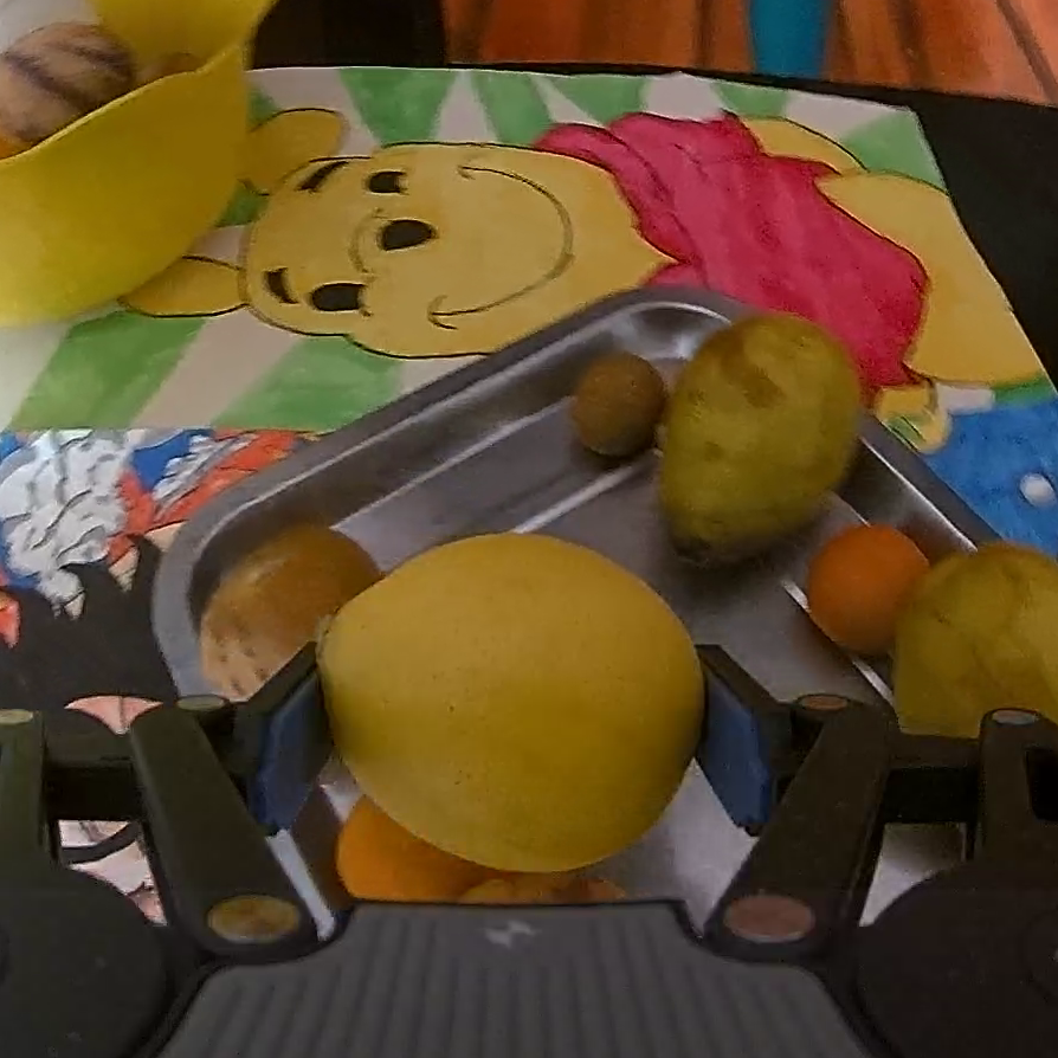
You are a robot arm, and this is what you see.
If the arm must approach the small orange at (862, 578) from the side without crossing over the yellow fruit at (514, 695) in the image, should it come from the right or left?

Right

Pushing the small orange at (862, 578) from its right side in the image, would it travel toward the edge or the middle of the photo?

The middle

